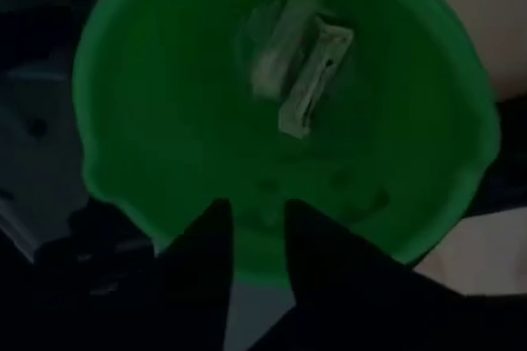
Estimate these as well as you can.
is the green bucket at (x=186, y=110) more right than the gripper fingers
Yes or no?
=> no
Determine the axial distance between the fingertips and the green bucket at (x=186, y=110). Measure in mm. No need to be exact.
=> 131 millimeters
